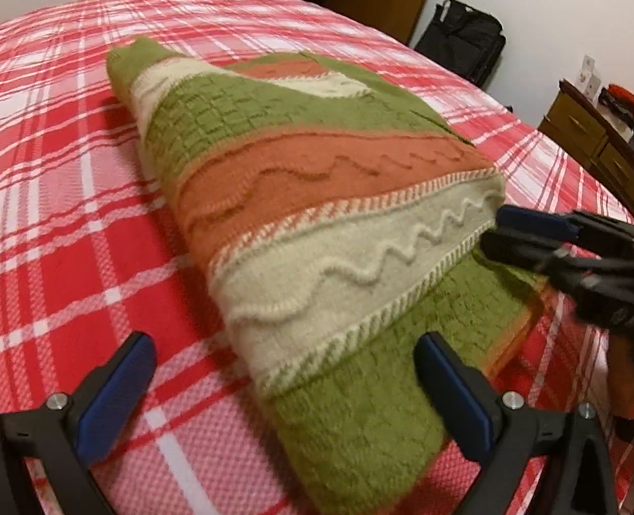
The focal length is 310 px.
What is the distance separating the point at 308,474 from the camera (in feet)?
0.229

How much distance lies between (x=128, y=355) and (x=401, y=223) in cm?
10.7

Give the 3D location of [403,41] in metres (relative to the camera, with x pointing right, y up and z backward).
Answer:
(0.691, 1.577, -1.847)

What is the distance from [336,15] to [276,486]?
94.6cm

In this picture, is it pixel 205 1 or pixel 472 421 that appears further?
pixel 205 1

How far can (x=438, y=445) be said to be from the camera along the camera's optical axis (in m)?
0.077

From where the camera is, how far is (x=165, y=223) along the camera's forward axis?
0.441ft

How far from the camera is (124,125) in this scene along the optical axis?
0.170 metres

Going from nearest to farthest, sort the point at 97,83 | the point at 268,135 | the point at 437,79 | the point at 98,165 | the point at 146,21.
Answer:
1. the point at 268,135
2. the point at 98,165
3. the point at 97,83
4. the point at 146,21
5. the point at 437,79

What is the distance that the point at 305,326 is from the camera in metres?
0.080

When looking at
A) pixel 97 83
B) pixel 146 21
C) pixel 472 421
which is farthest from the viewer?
pixel 146 21

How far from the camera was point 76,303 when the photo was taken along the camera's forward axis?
0.322 feet

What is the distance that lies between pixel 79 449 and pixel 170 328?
2.48 inches

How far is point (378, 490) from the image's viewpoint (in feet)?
0.212

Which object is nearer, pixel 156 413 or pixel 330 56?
pixel 156 413

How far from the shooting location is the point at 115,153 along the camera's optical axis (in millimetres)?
152

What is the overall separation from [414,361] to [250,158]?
8.9 centimetres

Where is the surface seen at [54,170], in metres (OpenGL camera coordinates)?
(-0.156, 0.052, -0.132)

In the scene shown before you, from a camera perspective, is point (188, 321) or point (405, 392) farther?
point (188, 321)

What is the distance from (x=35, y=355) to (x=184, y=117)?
0.114 metres

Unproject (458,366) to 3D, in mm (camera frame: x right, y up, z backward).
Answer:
(44, -34, -86)

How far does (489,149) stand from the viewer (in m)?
0.319

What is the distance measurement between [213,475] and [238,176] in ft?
0.325
